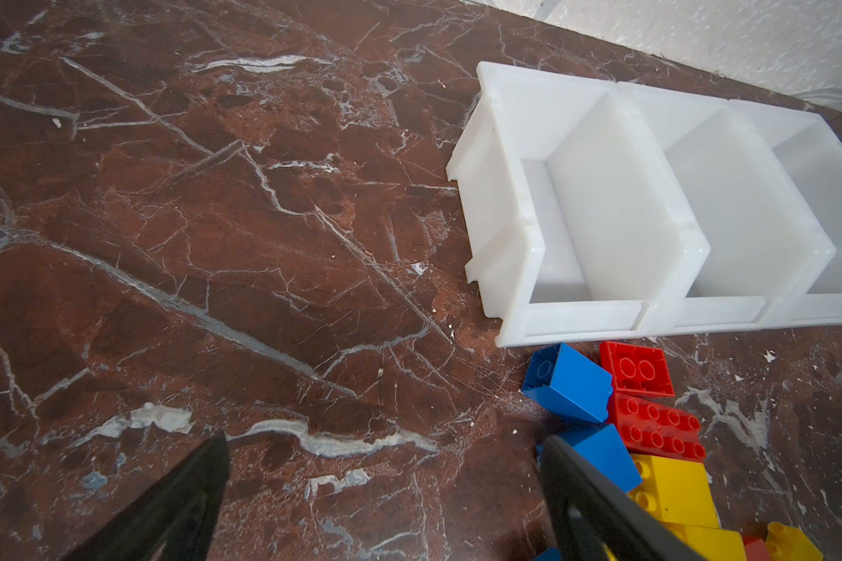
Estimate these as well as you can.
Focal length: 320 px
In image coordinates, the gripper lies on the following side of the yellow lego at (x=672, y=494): left.
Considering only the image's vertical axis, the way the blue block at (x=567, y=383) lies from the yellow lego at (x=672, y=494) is up.
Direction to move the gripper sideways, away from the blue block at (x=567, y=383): left.
